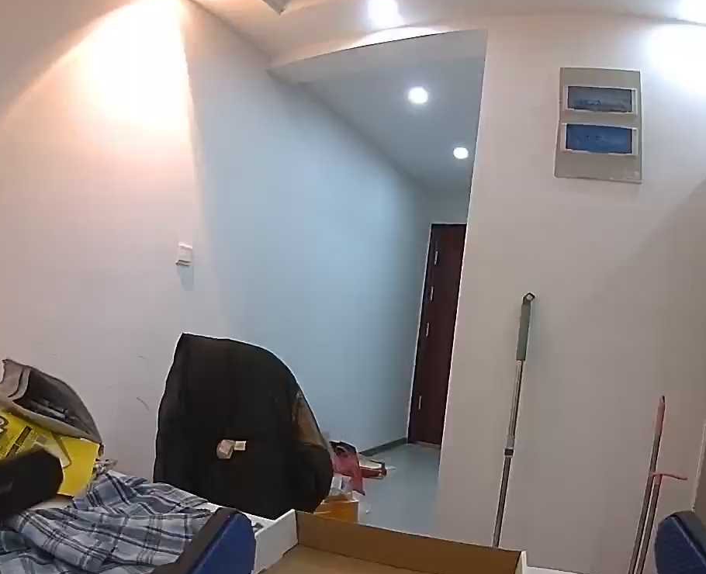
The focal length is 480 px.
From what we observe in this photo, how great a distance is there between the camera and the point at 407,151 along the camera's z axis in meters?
3.71

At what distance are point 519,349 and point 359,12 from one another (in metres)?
1.73

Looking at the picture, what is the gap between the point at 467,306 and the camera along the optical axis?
66.73 inches

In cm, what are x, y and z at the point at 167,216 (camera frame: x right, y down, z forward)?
(-85.7, -34.4, 206.6)

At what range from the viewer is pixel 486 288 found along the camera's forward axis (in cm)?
167.2

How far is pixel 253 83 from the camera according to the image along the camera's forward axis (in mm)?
2454

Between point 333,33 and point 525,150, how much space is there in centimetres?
124.4

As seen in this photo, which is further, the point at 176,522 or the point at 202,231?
the point at 202,231

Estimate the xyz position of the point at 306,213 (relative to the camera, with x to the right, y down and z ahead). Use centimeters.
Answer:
(-29.9, -46.6, 300.0)

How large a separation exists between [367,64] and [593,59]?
118.7 centimetres

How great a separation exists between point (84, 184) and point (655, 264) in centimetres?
213.4

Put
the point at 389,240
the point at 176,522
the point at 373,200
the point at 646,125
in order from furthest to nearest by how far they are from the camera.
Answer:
the point at 389,240
the point at 373,200
the point at 646,125
the point at 176,522

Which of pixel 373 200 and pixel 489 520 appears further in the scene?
pixel 373 200

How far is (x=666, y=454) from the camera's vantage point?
1.24 meters

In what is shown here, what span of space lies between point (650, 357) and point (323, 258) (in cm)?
223.2

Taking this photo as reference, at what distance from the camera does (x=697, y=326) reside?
1266 mm

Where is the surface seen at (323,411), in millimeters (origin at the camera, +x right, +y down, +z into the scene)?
(-215, 855, 3250)

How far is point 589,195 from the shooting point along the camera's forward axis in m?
1.54

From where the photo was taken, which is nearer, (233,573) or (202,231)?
(233,573)

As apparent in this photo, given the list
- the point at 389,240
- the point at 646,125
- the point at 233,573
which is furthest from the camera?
the point at 389,240

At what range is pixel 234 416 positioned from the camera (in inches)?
59.58

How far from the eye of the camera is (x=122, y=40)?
5.539 ft

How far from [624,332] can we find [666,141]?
74.5cm
